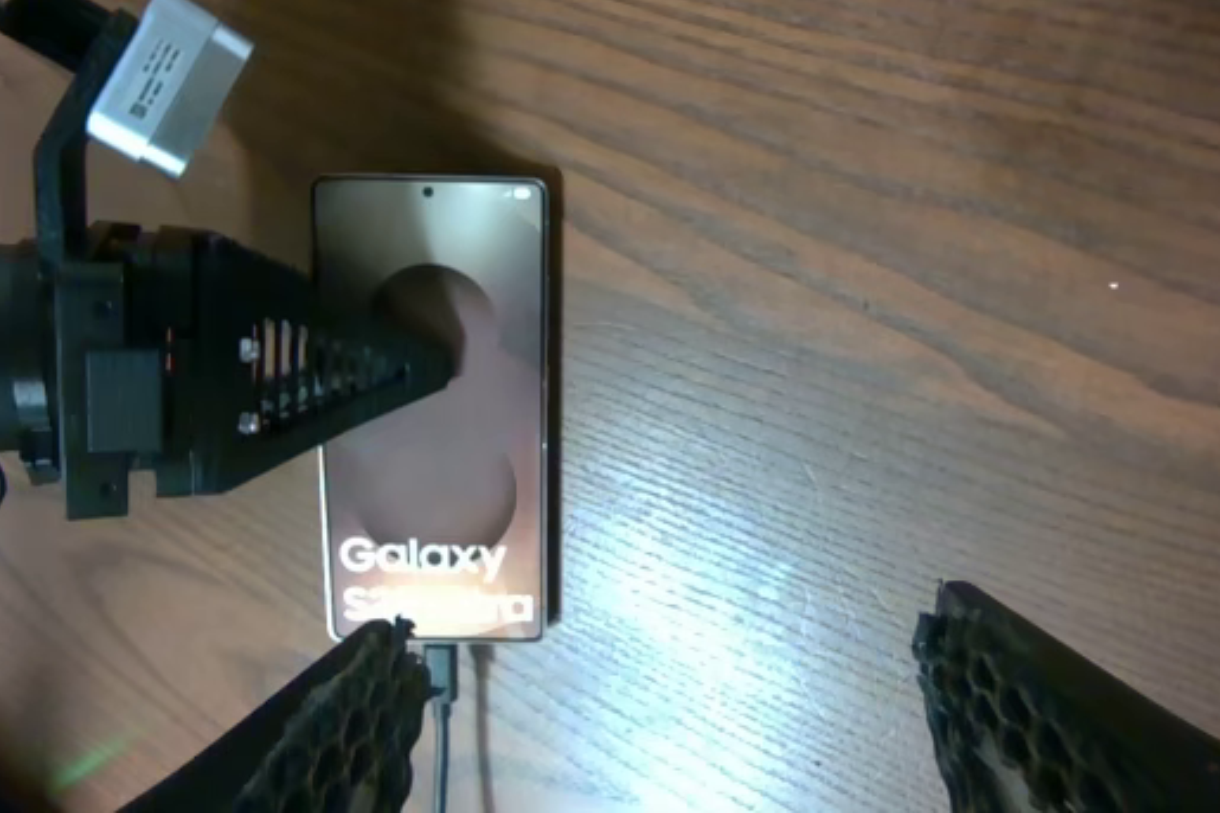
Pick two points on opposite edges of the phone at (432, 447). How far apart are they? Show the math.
Real size ≈ 16.2 cm
Edges: (432, 176), (432, 638)
Size in the image = 638 − 176 = 462 px
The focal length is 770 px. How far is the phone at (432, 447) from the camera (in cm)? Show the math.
Depth = focal length × real size / size in the image = 770 × 16.2 / 462 = 27.0 cm
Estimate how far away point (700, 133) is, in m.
0.234
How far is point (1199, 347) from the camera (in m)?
0.198
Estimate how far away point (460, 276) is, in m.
0.253
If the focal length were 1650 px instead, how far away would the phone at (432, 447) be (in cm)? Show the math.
Depth = focal length × real size / size in the image = 1650 × 16.2 / 462 = 57.9 cm
